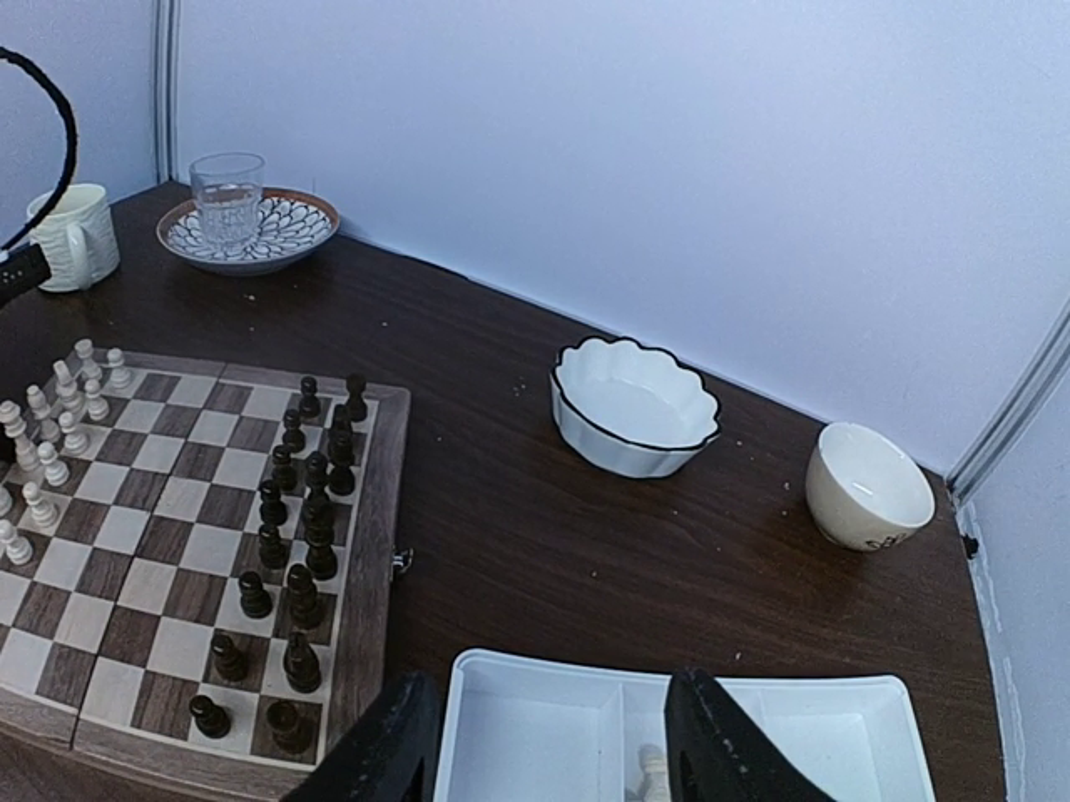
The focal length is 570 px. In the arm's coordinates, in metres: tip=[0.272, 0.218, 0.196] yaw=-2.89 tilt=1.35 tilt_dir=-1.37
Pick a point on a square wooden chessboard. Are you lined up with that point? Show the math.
Square wooden chessboard: at (121, 600)
Where the gripper would land if lowered vertically: below the image
Offset right in the image ≈ -0.190 m
Offset up in the image ≈ 0.073 m
Image right, in the arm's axes = (cos(yaw), sin(yaw)) = (cos(-2.89), sin(-2.89)) = (-0.969, -0.249)
Image up, in the arm's axes = (-sin(yaw), cos(yaw)) = (0.249, -0.969)
Move = offset right × image right + offset up × image up = -0.190 × (-0.969, -0.249) + 0.073 × (0.249, -0.969) = (0.202, -0.023) m
New position = tip + move = (0.272, 0.218) + (0.202, -0.023) = (0.474, 0.195) m
Length of the move = √(0.202² + (-0.023)²) = 0.203 m
Lined up (within 0.02 m)? 0.203 ≥ 0.02, so no
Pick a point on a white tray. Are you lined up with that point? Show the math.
White tray: at (540, 730)
Where the gripper would land if lowered vertically: below the image
Offset right in the image ≈ 0.033 m
Offset up in the image ≈ 0.061 m
Image right, in the arm's axes = (cos(yaw), sin(yaw)) = (cos(-2.89), sin(-2.89)) = (-0.969, -0.249)
Image up, in the arm's axes = (-sin(yaw), cos(yaw)) = (0.249, -0.969)
Move = offset right × image right + offset up × image up = 0.033 × (-0.969, -0.249) + 0.061 × (0.249, -0.969) = (-0.017, -0.067) m
New position = tip + move = (0.272, 0.218) + (-0.017, -0.067) = (0.255, 0.151) m
Length of the move = √((-0.017)² + (-0.067)²) = 0.069 m
Lined up (within 0.02 m)? 0.069 ≥ 0.02, so no
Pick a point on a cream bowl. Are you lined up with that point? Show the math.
Cream bowl: at (848, 508)
Where the gripper would land if lowered vertically: below the image
Offset right in the image ≈ 0.253 m
Offset up in the image ≈ 0.205 m
Image right, in the arm's axes = (cos(yaw), sin(yaw)) = (cos(-2.89), sin(-2.89)) = (-0.969, -0.249)
Image up, in the arm's axes = (-sin(yaw), cos(yaw)) = (0.249, -0.969)
Move = offset right × image right + offset up × image up = 0.253 × (-0.969, -0.249) + 0.205 × (0.249, -0.969) = (-0.194, -0.262) m
New position = tip + move = (0.272, 0.218) + (-0.194, -0.262) = (0.078, -0.044) m
Length of the move = √((-0.194)² + (-0.262)²) = 0.326 m
Lined up (within 0.02 m)? 0.326 ≥ 0.02, so no
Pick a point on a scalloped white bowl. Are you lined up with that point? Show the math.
Scalloped white bowl: at (637, 413)
Where the gripper would land if lowered vertically: below the image
Offset right in the image ≈ 0.114 m
Offset up in the image ≈ 0.332 m
Image right, in the arm's axes = (cos(yaw), sin(yaw)) = (cos(-2.89), sin(-2.89)) = (-0.969, -0.249)
Image up, in the arm's axes = (-sin(yaw), cos(yaw)) = (0.249, -0.969)
Move = offset right × image right + offset up × image up = 0.114 × (-0.969, -0.249) + 0.332 × (0.249, -0.969) = (-0.028, -0.350) m
New position = tip + move = (0.272, 0.218) + (-0.028, -0.350) = (0.244, -0.132) m
Length of the move = √((-0.028)² + (-0.350)²) = 0.351 m
Lined up (within 0.02 m)? 0.351 ≥ 0.02, so no
